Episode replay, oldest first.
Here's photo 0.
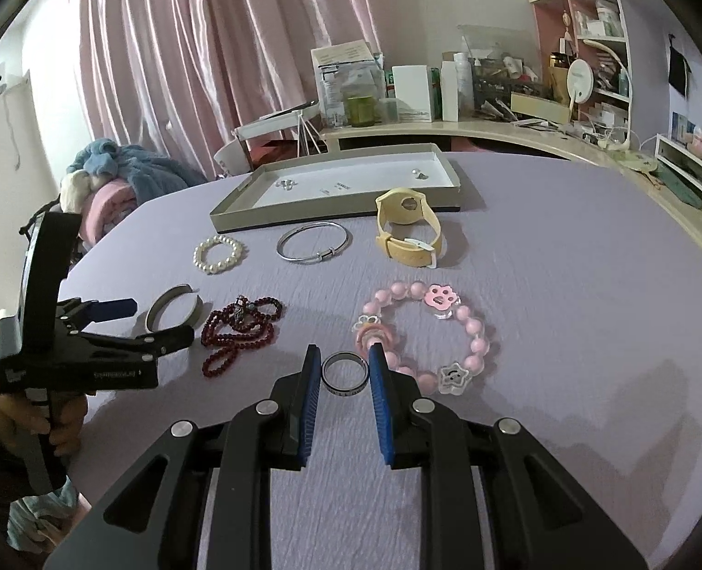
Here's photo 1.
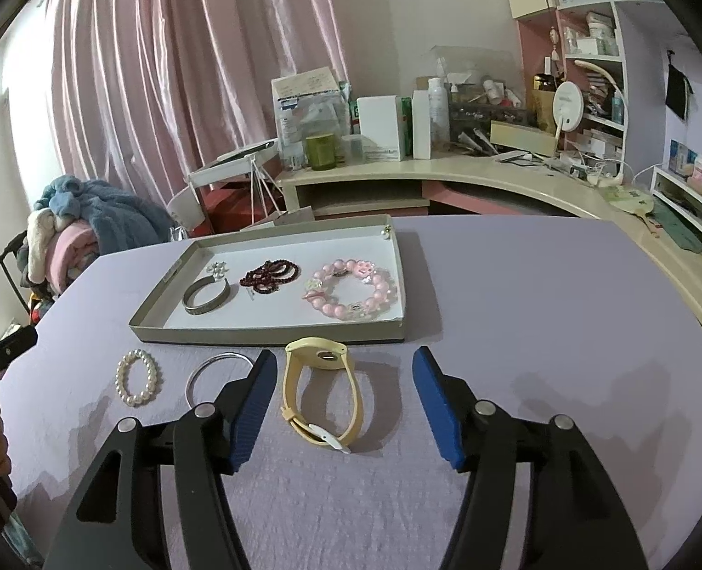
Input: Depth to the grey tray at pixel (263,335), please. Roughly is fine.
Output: About 0.23 m
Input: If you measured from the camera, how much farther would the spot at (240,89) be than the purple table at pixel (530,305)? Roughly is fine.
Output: About 0.56 m
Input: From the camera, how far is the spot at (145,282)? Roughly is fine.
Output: About 0.38 m
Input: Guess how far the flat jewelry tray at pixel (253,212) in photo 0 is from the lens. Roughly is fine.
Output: About 0.31 m
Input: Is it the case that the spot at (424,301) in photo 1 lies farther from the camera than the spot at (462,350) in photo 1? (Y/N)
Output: Y
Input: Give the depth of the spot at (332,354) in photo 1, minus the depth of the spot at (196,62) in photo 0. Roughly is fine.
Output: -0.59 m
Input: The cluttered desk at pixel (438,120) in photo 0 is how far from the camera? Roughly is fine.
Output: About 0.75 m
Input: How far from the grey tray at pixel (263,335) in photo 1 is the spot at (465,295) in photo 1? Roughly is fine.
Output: About 0.19 m
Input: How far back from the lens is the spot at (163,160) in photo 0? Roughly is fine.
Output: About 1.01 m
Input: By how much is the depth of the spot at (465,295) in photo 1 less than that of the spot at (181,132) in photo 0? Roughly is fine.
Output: 0.76 m
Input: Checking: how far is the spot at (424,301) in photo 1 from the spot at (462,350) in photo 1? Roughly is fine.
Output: About 0.07 m
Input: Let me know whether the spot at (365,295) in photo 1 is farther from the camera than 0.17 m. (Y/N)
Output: Y
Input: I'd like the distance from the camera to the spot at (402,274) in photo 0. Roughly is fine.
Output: About 0.22 m
